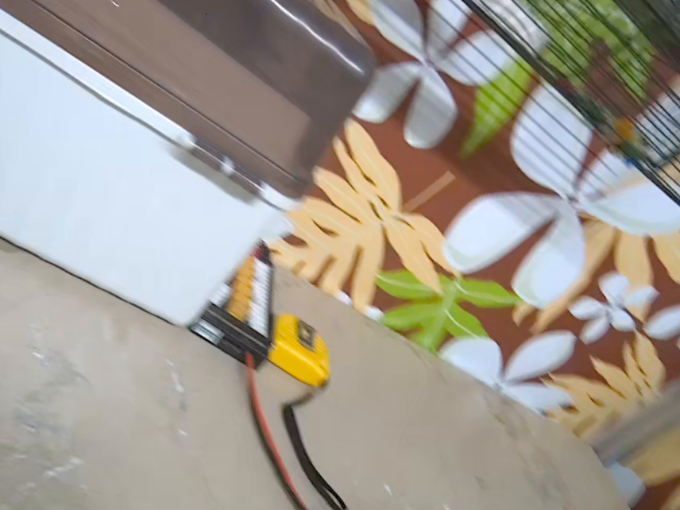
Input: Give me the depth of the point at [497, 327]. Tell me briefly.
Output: Approximately 74.6 centimeters.
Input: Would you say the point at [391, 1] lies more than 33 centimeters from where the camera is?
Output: Yes
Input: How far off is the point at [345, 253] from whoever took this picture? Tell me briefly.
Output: Close to 63.9 centimeters.
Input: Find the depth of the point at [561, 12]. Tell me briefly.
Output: Maybe 54.4 centimeters.
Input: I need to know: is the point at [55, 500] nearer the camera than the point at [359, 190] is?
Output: Yes
